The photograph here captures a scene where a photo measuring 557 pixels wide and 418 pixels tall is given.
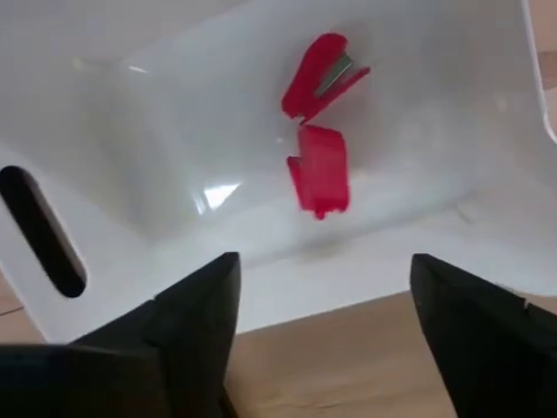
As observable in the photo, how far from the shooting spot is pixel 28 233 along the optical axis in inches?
5.91

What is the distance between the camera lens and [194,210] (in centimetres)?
21.0

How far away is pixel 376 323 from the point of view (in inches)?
8.65

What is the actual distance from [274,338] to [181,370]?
0.177 m

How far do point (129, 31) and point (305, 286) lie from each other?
0.469ft

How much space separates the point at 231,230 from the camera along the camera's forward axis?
211 mm

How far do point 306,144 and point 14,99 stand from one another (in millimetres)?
117

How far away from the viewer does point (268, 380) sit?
24.4cm

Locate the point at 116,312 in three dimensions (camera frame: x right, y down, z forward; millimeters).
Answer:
(-73, 47, 171)

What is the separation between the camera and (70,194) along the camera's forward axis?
17.0 centimetres

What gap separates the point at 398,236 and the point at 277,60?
0.105 meters

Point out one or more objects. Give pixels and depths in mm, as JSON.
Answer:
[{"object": "red staple remover", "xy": [317, 129], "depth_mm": 179}]

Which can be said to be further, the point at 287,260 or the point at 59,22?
the point at 287,260

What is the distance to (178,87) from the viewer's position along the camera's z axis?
0.190 m

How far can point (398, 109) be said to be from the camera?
0.587 feet

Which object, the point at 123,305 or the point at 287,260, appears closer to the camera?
the point at 123,305

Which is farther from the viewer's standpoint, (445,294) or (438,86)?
(438,86)

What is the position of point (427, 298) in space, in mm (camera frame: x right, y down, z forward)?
(38, 23, 94)
